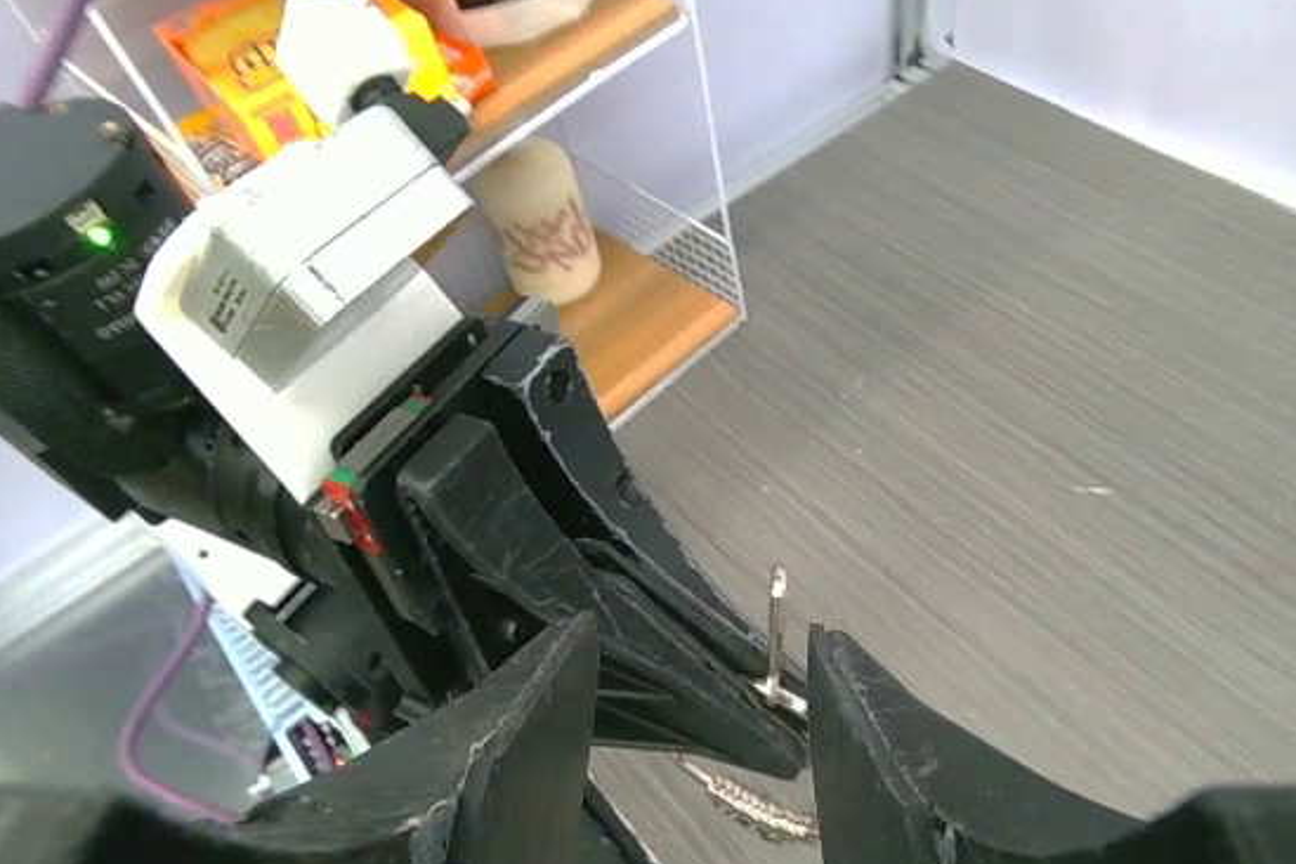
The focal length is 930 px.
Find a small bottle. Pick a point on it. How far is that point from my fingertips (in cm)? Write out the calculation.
Where the fingertips would meet: at (696, 649), depth ≈ 14.9 cm
Small bottle: at (529, 197), depth ≈ 68.5 cm
Ahead = object depth - fingertip depth = 68.5 - 14.9 = 53.6 cm
Right of the fingertips ≈ -13.4 cm
Down from the fingertips ≈ -27.1 cm
Distance = √(ahead² + right² + down²) = √(53.6² + (-13.4)² + (-27.1)²) = 61.5 cm
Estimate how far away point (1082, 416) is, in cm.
65.0
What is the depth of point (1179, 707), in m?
0.53
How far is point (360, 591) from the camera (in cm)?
20.7
